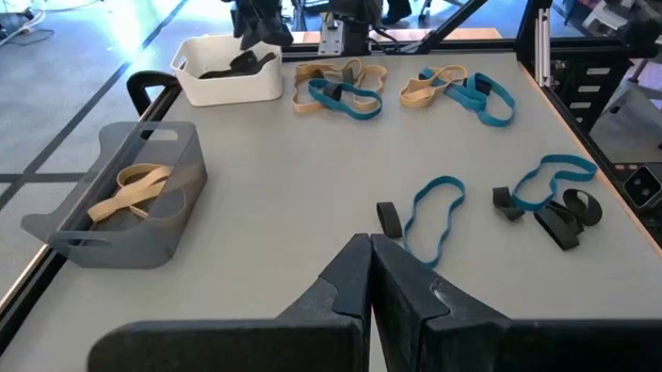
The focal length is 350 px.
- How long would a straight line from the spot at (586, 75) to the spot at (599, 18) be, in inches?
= 60.2
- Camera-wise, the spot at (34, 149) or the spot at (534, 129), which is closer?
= spot at (534, 129)
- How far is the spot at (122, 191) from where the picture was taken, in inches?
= 18.3
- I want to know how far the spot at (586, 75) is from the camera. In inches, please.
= 27.6
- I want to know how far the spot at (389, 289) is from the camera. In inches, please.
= 3.1
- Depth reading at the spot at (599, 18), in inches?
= 69.9
